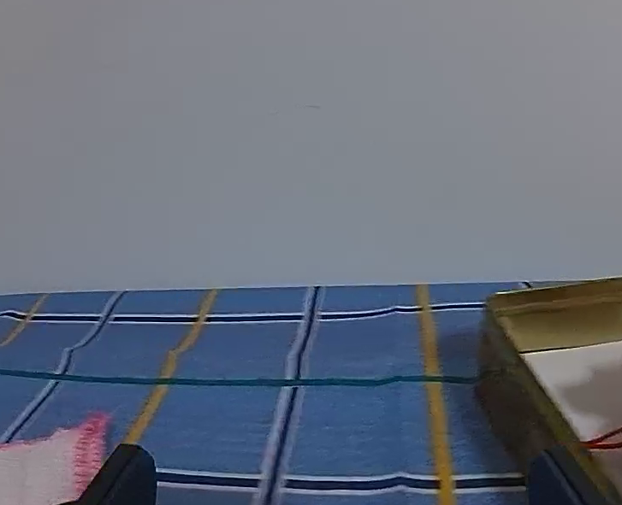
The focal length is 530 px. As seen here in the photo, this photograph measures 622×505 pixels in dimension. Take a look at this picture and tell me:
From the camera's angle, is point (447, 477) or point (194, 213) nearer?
point (447, 477)

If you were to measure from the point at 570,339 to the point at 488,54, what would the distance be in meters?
0.20

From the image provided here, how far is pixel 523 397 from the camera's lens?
204mm

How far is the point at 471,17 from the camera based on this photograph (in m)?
0.32

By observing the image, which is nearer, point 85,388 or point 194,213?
point 85,388

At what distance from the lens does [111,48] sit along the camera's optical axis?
0.36 metres

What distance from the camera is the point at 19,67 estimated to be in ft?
1.21

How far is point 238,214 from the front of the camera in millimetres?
391

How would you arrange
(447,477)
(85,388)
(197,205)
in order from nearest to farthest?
(447,477) < (85,388) < (197,205)

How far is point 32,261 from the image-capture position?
1.394 ft

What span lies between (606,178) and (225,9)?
11.95 inches

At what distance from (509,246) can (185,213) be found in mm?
246

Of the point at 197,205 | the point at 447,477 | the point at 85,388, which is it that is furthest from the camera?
the point at 197,205

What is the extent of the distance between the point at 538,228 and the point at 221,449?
0.28 m

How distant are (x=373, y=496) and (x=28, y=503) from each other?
0.16 metres

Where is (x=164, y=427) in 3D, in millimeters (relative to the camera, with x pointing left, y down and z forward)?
(78, 91, 259)

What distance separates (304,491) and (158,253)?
252 millimetres

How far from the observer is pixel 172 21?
346mm

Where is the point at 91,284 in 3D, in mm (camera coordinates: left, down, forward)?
(188, 24, 425)

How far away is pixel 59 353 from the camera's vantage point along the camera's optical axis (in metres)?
0.34

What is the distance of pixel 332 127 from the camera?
0.36 m

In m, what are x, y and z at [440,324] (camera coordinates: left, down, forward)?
(-0.083, 0.046, 0.332)

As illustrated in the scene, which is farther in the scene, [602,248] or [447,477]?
[602,248]
